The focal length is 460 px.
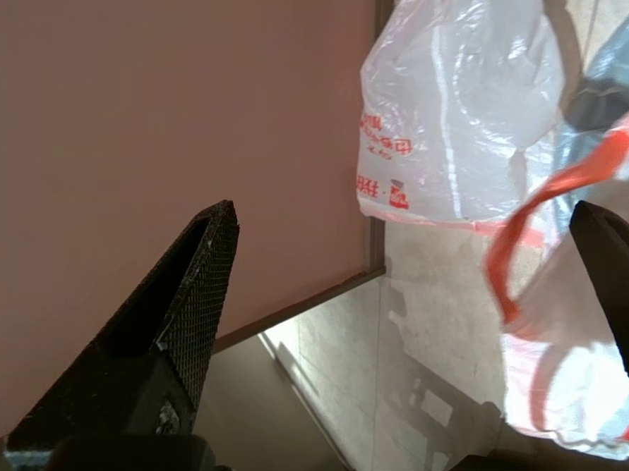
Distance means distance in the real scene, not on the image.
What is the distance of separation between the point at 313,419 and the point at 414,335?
2.051 feet

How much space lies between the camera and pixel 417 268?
80.4 cm

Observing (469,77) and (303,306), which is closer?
(469,77)

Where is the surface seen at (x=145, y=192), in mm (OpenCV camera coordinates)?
(-201, -53, 575)

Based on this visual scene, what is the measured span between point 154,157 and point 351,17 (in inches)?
12.98

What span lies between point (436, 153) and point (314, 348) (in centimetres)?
81.4

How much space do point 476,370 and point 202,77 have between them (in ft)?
2.027

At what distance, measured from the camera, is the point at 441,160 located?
0.547 meters

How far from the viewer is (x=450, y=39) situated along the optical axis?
44.8cm

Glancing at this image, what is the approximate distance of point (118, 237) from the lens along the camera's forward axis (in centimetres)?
57.7

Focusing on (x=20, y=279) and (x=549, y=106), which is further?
(x=20, y=279)

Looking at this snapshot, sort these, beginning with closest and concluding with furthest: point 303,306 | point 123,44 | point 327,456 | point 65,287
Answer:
1. point 123,44
2. point 65,287
3. point 303,306
4. point 327,456

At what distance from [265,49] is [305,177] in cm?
19.3

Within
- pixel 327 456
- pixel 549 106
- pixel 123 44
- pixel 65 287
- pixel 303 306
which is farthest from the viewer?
pixel 327 456

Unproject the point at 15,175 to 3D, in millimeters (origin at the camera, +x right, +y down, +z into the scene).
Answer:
(-298, -61, 493)

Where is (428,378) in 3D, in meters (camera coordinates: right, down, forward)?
(0.222, 0.277, 0.868)

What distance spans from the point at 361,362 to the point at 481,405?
33.9 cm

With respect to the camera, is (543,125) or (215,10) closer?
(543,125)

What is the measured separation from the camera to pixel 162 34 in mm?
517

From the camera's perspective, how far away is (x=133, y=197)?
56.9 cm

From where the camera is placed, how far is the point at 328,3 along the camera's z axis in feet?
1.994

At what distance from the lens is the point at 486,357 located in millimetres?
726

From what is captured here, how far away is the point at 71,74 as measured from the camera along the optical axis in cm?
48.6
